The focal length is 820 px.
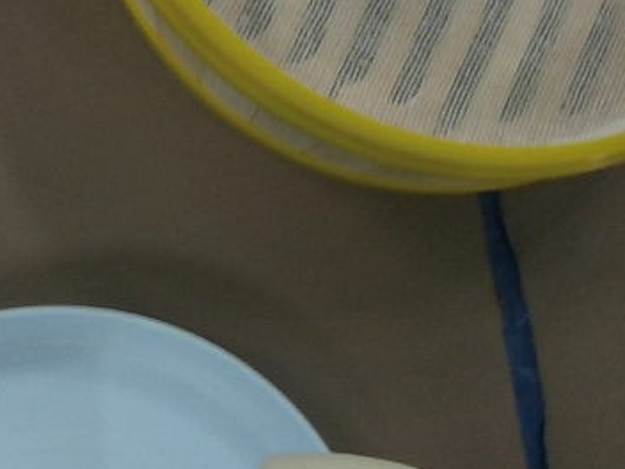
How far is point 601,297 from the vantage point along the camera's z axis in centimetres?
27.5

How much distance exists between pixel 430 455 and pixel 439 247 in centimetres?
6.5

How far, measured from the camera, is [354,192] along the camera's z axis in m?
0.26

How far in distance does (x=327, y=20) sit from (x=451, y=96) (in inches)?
1.63

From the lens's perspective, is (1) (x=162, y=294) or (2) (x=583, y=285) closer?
(1) (x=162, y=294)

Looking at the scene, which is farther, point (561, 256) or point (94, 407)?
point (561, 256)

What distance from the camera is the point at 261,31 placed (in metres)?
0.23

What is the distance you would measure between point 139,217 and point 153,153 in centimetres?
2.0

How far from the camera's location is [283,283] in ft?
0.84

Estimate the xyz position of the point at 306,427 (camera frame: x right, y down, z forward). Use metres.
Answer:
(-0.002, 0.054, 0.235)

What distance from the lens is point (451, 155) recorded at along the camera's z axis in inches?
7.88

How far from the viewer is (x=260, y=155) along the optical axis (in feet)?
0.84

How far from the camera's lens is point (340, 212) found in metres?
0.26

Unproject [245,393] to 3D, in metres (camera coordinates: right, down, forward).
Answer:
(-0.019, 0.045, 0.239)

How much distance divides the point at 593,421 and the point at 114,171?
0.566 ft

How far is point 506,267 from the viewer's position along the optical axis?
0.27 metres

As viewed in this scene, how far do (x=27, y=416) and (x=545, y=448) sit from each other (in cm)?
16.1

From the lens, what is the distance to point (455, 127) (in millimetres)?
233

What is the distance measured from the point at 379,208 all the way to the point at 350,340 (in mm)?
42

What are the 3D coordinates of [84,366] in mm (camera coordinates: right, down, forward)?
(-66, 38, 240)
